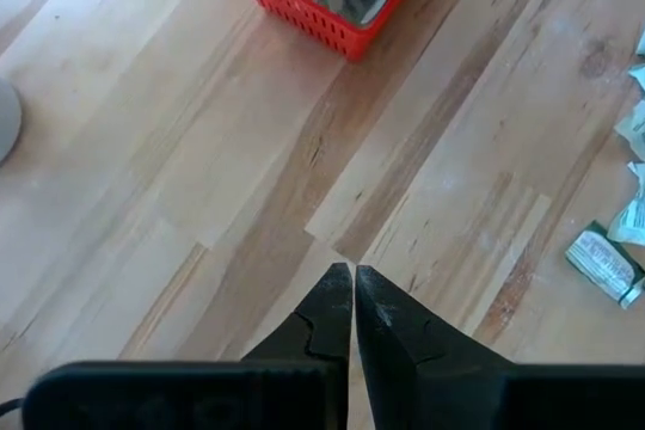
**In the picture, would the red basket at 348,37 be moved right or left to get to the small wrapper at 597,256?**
Right.

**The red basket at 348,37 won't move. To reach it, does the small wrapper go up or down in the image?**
Up.

